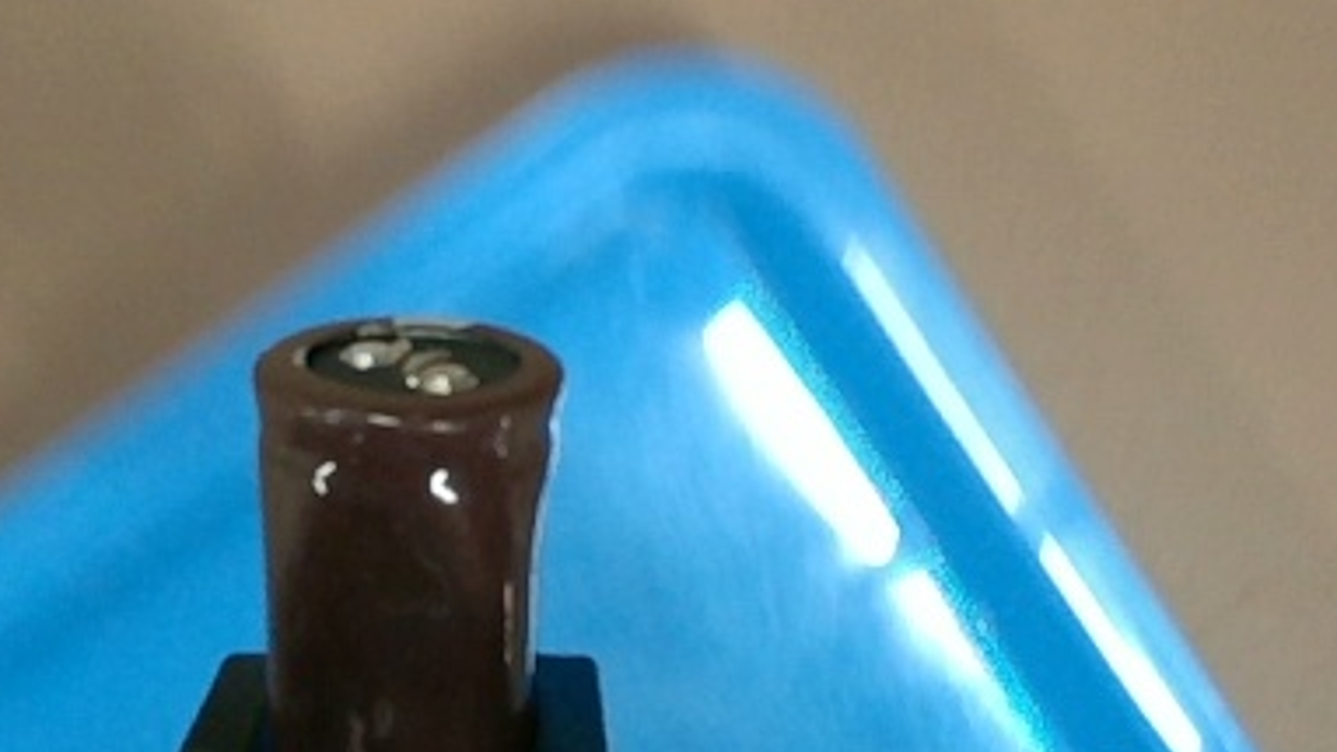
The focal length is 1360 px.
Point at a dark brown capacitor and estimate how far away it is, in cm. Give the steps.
Location: (400, 620)
Opposite edges: (267, 652), (533, 652)
Size in the image = 533 - 267 = 266 px
Actual size: about 2.6 cm
Distance from the camera = focal length * actual size / size in the image = 1360 * 2.6 / 266 = 13.3 cm
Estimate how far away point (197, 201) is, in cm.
24.7
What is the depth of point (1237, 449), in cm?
26.3
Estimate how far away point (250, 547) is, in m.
0.255
